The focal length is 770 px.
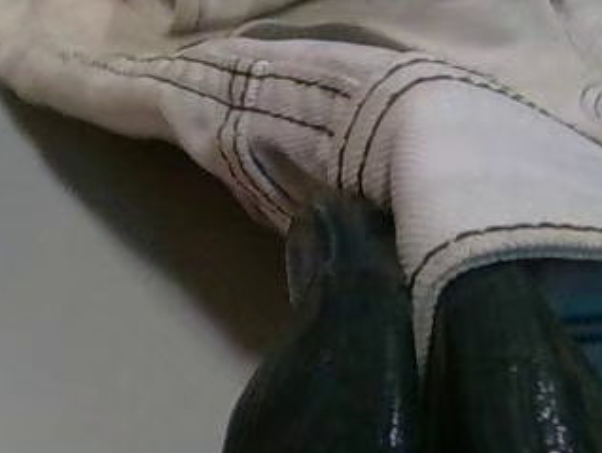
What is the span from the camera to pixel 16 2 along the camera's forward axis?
36.4cm

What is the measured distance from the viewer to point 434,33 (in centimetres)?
35.9

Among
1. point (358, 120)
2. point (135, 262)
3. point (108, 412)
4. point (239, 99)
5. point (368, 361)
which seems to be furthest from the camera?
point (135, 262)

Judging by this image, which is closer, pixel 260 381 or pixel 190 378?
pixel 260 381

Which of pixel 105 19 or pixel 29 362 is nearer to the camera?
pixel 29 362

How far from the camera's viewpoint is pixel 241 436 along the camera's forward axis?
64mm

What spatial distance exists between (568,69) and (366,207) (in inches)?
11.12

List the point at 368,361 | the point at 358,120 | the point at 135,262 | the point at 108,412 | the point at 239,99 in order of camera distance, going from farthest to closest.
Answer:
1. the point at 135,262
2. the point at 108,412
3. the point at 239,99
4. the point at 358,120
5. the point at 368,361

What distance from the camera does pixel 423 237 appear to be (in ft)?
0.25

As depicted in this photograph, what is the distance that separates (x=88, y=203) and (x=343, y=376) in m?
0.20

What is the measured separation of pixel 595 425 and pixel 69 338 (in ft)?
0.53

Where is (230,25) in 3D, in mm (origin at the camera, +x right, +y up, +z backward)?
(-33, 94, -359)

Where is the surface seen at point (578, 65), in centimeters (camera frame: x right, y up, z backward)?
(12.5, 7.2, -33.6)

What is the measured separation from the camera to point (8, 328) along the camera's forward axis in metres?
0.20

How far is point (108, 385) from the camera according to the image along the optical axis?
0.19 metres

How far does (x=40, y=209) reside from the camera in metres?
0.25

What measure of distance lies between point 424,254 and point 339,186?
0.03m

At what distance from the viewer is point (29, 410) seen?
0.18 meters

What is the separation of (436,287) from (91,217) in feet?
0.61

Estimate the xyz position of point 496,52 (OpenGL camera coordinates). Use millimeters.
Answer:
(90, 80, -346)

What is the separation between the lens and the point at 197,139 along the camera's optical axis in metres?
0.18

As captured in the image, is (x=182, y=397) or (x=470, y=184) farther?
(x=182, y=397)
